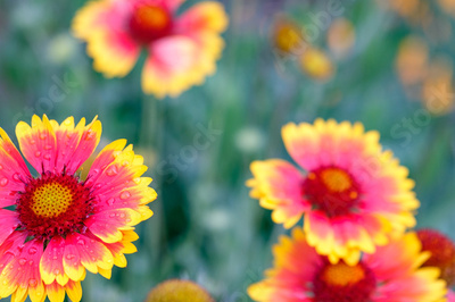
The flower head at (48, 211) — depth? Round it.
12 in
what is distance between pixel (290, 178) and the flower head at (48, 211)
Round it.
4 in
which of pixel (307, 145) and the flower center disc at (54, 206) does the camera see from farther away
pixel (307, 145)
Which one is closer to the lens, pixel (121, 228) or pixel (348, 202), in this image?
pixel (121, 228)
Tell me the distance from the viewpoint to pixel (290, 178). Round it.
14 in
Kindly provide the distance between pixel (307, 145) and the flower center disc at (54, 206). Round it.
4 in
Using depth, how far is pixel (121, 228) from pixel (348, 202)? Round it.
4 in
